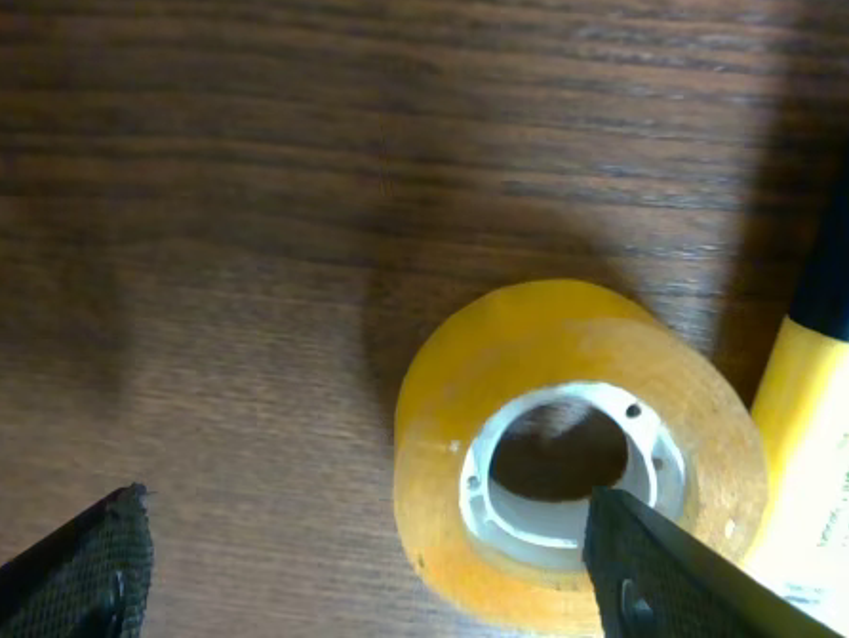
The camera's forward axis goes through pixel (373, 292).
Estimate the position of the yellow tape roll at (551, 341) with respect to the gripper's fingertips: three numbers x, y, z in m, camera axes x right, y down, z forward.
(0.025, -0.028, -0.009)
